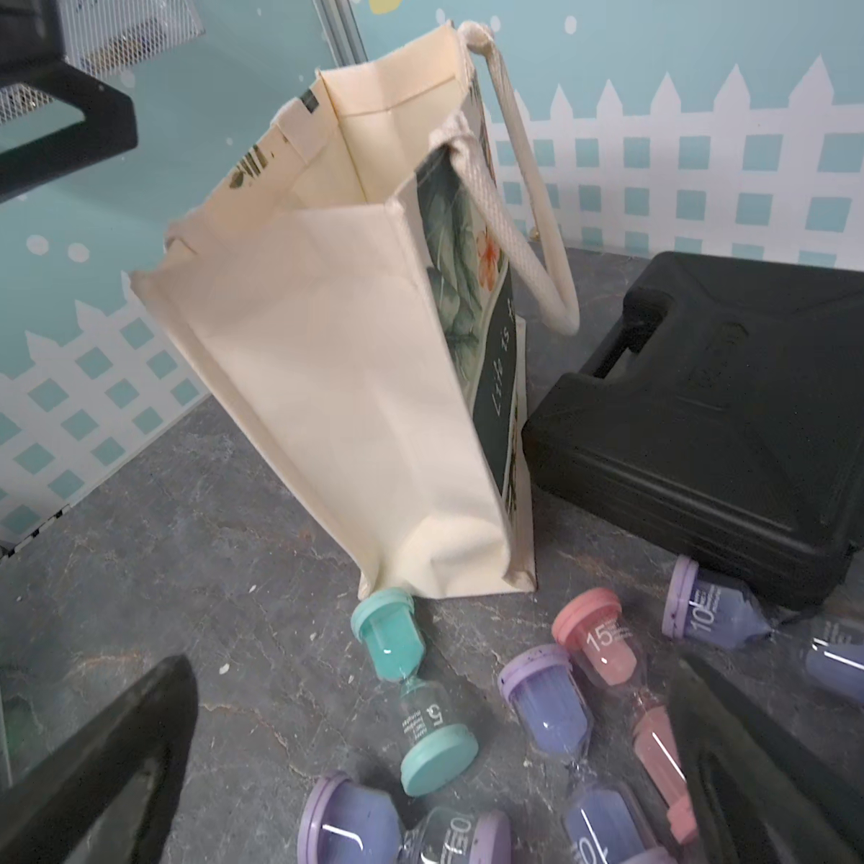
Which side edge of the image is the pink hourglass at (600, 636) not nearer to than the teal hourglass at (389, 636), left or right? left
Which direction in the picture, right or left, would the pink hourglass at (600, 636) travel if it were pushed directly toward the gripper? left
